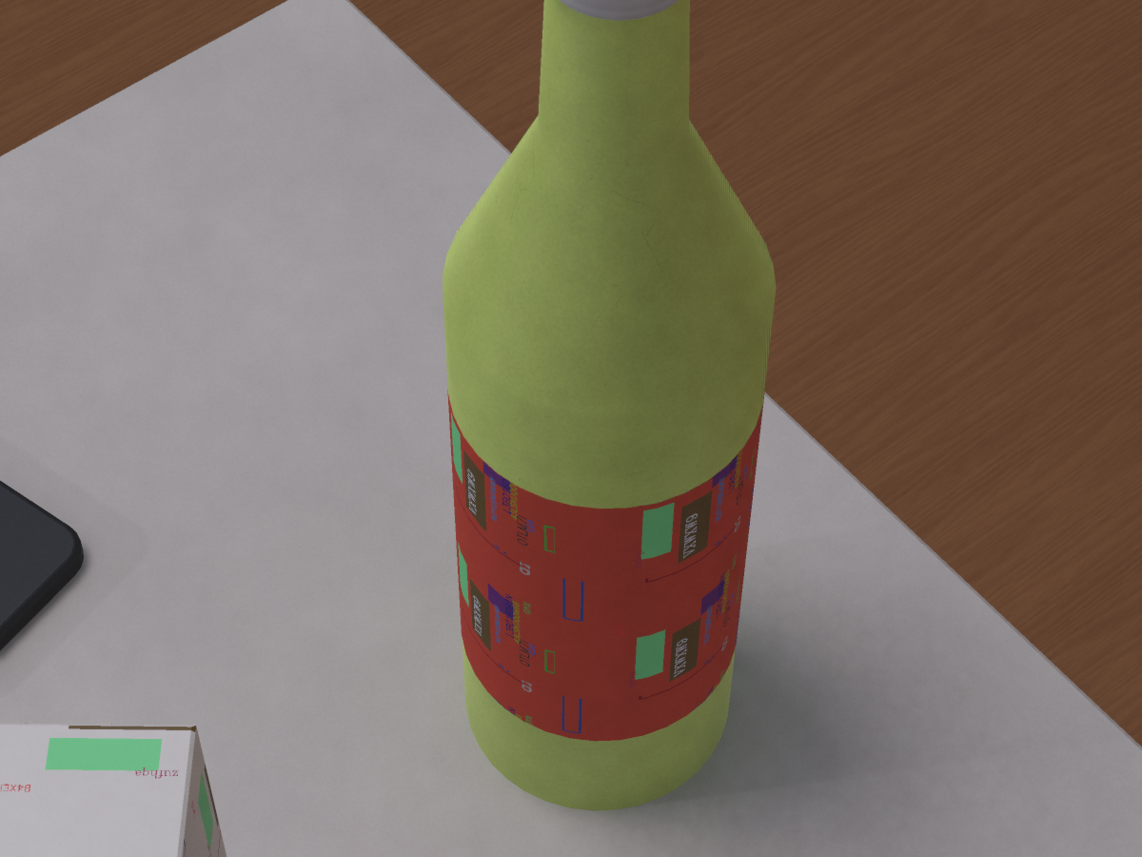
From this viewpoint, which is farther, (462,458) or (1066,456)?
(1066,456)

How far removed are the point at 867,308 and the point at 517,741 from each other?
1182mm

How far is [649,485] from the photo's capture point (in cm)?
57.8

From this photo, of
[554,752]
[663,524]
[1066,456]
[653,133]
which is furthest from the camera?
[1066,456]

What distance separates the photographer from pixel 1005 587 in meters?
1.695

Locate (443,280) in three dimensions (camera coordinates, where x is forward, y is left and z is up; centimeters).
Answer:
(57.6, 2.9, 3.4)

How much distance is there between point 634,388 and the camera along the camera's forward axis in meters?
0.551

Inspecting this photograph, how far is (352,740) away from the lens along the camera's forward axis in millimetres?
718

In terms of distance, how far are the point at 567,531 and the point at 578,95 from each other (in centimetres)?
12.4

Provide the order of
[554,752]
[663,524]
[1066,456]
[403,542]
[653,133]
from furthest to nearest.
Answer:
[1066,456]
[403,542]
[554,752]
[663,524]
[653,133]

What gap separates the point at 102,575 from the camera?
750 millimetres

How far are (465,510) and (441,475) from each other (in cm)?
15.0

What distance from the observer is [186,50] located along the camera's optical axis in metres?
1.981

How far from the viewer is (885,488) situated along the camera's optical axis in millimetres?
1742

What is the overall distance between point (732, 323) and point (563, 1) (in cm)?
9.6

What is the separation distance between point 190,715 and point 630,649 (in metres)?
0.153

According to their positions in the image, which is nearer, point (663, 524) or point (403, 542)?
point (663, 524)

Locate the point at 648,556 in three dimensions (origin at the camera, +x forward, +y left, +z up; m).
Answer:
(0.602, -0.018, -0.030)

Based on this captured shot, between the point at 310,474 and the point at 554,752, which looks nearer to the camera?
the point at 554,752

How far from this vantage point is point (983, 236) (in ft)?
6.151

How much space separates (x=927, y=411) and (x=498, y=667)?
115.1 cm

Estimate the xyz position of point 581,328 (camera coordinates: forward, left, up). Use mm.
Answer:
(544, -2, 22)

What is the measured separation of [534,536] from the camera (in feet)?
1.969
